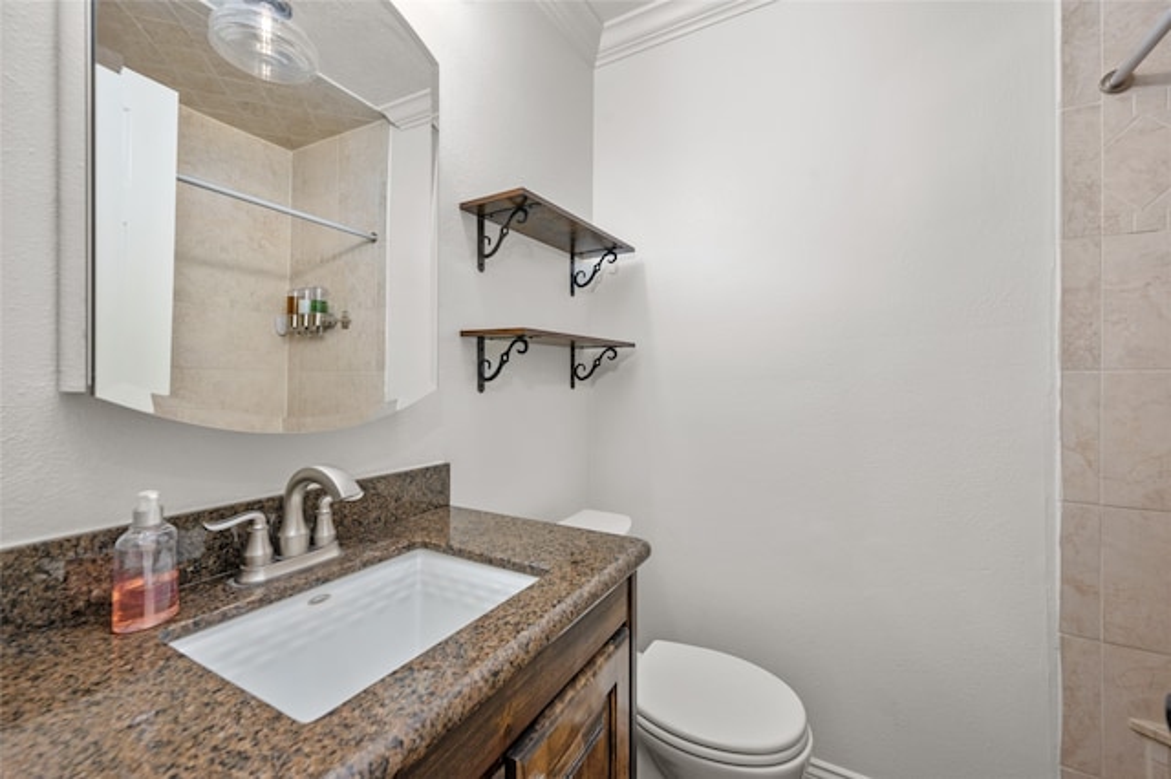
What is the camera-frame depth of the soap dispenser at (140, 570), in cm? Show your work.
Edge pixels: (144, 490), (144, 630)
Physical size across the line of sight ≈ 17.4 cm
Size in pixels = 630 - 490 = 140 px
Focal length ≈ 480 px
Depth = focal length · physical size / size in pixels = 480 · 17.4 / 140 = 59.7 cm
